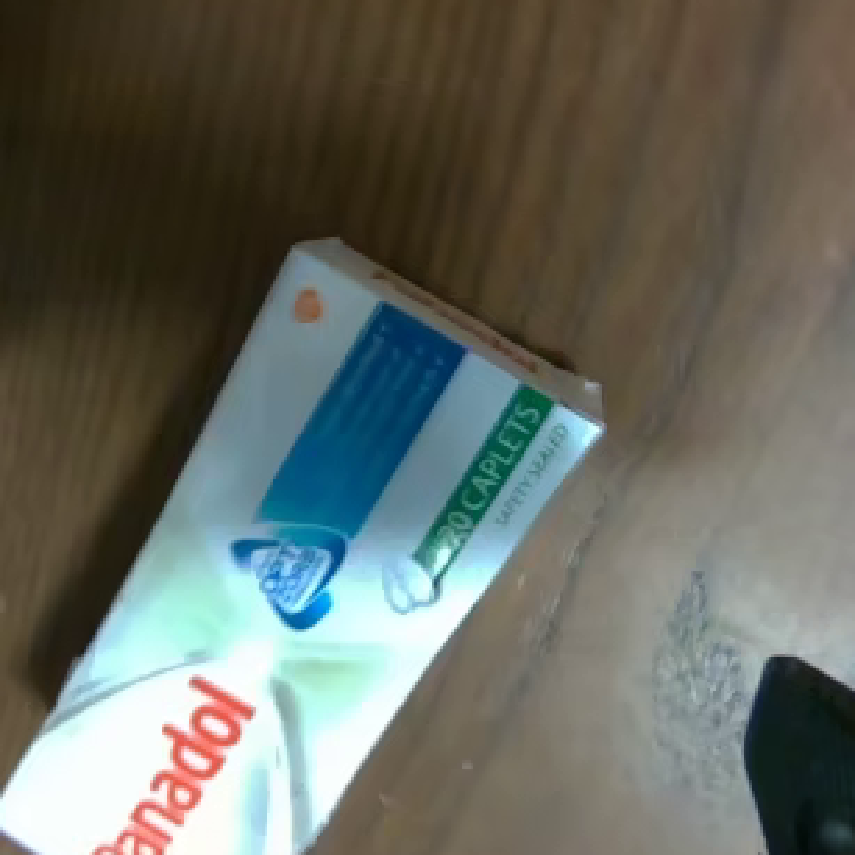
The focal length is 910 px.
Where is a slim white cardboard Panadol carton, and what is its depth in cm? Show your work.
Location: (399, 433)
Edge pixels: (154, 532), (416, 679)
Apparent span = √((416 - 154)² + (679 - 532)²) = 300 px
Physical span ≈ 4.6 cm
Depth = focal length × physical span / apparent span = 910 × 4.6 / 300 = 14.0 cm
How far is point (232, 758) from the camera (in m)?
0.147
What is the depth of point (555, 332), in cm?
14.7
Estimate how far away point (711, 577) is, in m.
0.149
